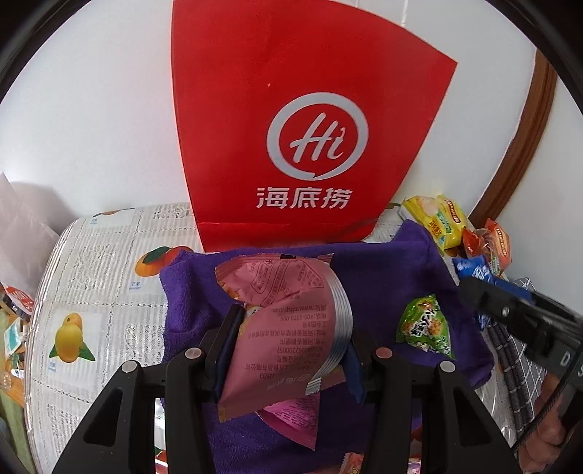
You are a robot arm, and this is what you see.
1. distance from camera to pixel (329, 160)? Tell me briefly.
Somewhere near 18.4 centimetres.
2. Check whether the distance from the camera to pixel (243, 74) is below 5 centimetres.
No
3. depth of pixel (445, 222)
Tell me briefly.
Depth: 30.3 centimetres.
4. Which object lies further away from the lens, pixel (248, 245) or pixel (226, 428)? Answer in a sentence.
I'd go with pixel (248, 245).
